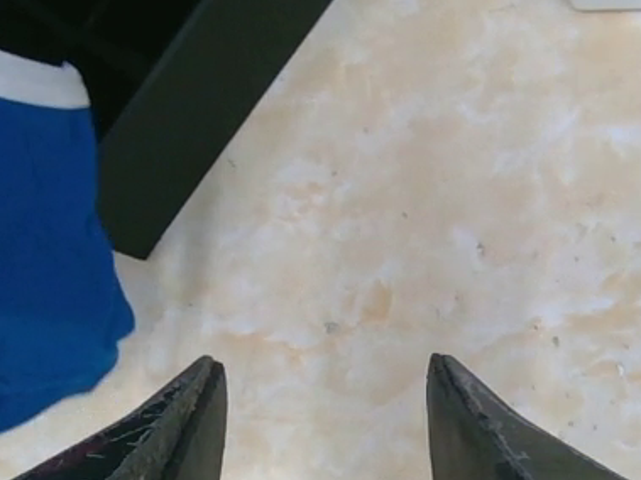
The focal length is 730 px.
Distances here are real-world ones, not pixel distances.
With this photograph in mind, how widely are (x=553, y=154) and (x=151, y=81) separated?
7.82 inches

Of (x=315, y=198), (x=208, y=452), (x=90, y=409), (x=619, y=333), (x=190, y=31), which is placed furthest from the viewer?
(x=90, y=409)

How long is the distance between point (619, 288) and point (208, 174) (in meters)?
0.236

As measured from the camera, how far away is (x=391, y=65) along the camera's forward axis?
0.399 m

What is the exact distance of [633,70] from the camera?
0.342 meters

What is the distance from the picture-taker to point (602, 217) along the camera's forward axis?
0.331m

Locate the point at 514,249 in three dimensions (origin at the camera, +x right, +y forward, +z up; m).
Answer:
(0.092, 0.344, -0.005)

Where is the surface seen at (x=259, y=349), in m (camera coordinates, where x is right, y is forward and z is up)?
(-0.032, 0.389, -0.058)

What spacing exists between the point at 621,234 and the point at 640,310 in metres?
0.036

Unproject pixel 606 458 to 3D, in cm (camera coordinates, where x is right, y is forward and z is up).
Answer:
(12.2, 30.4, -9.4)

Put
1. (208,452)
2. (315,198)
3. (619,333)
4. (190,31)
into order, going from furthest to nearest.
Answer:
(315,198) > (190,31) > (619,333) > (208,452)

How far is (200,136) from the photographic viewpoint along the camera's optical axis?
1.345ft

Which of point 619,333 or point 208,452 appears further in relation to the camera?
point 619,333

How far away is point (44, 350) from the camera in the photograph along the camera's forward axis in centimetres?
31.7

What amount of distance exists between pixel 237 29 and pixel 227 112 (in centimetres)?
4.9

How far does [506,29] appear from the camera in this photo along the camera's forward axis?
0.376 meters

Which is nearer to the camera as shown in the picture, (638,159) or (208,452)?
(208,452)

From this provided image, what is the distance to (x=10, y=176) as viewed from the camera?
0.971 ft

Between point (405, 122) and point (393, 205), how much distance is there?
0.150 ft

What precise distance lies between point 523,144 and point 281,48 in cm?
14.9

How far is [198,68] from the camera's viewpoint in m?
0.382

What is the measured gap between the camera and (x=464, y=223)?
359 mm

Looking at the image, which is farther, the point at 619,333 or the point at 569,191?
the point at 569,191
